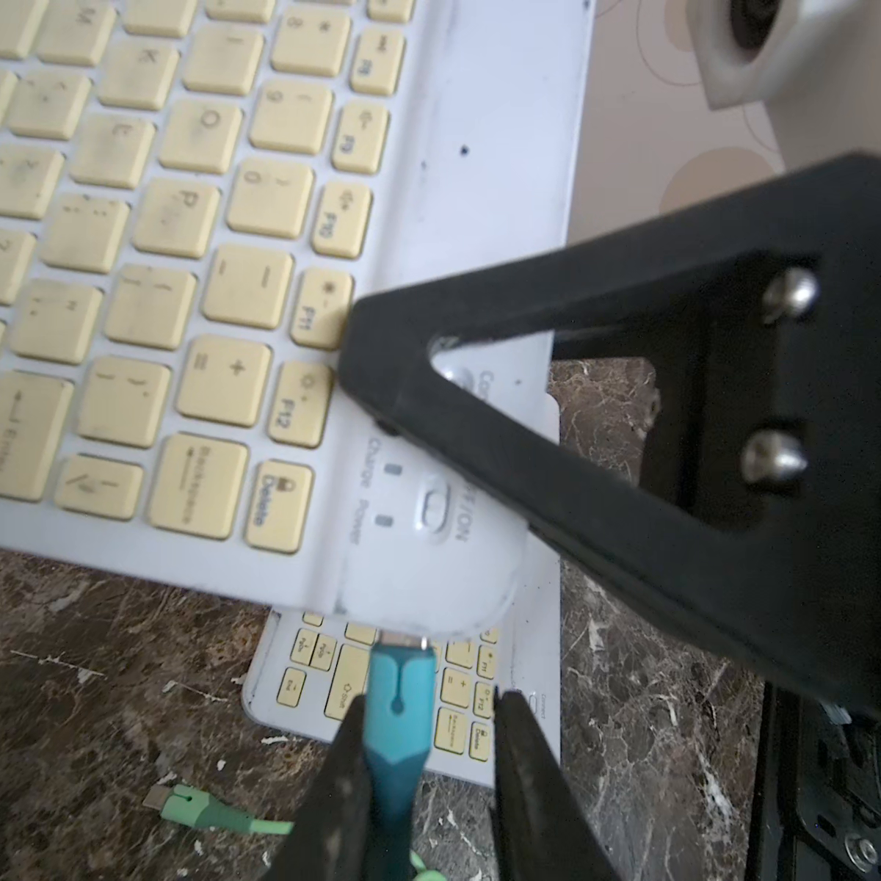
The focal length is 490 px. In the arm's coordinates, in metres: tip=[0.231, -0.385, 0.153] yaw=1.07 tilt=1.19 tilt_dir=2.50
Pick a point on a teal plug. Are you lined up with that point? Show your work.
Teal plug: pixel (401, 702)
Spot straight below the gripper: (318, 805)
Offset right in the image ≈ -0.013 m, ignoring height (the point only appears right of the landing spot because of the viewpoint)
Offset up in the image ≈ -0.004 m
Image right, in the arm's axes = (cos(yaw), sin(yaw)) = (cos(1.07), sin(1.07)) = (0.480, 0.877)
Image up, in the arm's axes = (-sin(yaw), cos(yaw)) = (-0.877, 0.480)
Move = offset right * image right + offset up * image up = -0.013 * (0.480, 0.877) + (-0.004) * (-0.877, 0.480) = (-0.003, -0.013) m
Target = tip + move = (0.231, -0.385) + (-0.003, -0.013) = (0.228, -0.398) m
Distance to move = sqrt((-0.003)^2 + (-0.013)^2) = 0.013 m
Lined up (within 0.02 m)? 0.013 < 0.02, so yes
